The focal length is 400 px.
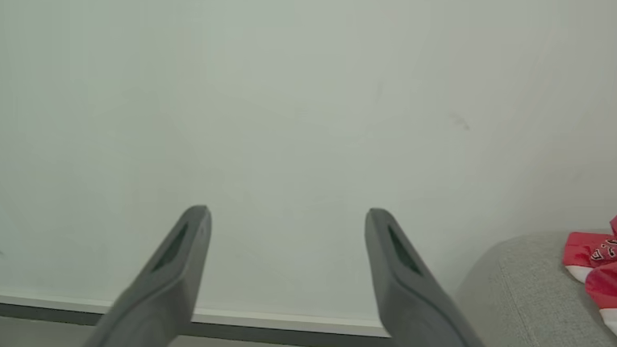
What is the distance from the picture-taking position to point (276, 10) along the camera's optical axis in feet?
1.752

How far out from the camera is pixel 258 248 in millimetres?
686

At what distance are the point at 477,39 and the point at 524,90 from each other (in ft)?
0.296

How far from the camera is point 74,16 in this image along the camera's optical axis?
58.2cm

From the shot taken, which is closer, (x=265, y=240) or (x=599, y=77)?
(x=599, y=77)

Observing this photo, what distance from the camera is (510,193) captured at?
0.573 meters

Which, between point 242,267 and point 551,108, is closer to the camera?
point 551,108

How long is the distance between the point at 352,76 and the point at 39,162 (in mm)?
577

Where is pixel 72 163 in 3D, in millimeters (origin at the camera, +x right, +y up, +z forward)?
(-420, 18, 685)

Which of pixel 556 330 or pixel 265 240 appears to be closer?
pixel 556 330

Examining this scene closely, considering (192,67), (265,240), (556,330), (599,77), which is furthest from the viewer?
(265,240)

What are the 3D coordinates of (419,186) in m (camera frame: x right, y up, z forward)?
(0.163, -0.018, 0.592)

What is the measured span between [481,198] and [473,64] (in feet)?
0.629

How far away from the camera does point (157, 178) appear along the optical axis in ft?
2.186

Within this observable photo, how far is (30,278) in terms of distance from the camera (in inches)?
32.27

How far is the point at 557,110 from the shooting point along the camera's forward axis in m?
0.522

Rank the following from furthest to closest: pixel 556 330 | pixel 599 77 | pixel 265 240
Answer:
pixel 265 240, pixel 599 77, pixel 556 330

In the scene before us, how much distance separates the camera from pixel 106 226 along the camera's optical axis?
72.5 cm

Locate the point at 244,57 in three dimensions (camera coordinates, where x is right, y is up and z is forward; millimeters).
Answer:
(-91, 163, 564)

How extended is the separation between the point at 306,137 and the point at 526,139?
300 mm

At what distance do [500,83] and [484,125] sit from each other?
0.057 meters

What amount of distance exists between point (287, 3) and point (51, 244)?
0.657 metres

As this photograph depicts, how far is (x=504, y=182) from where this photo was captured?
0.569m
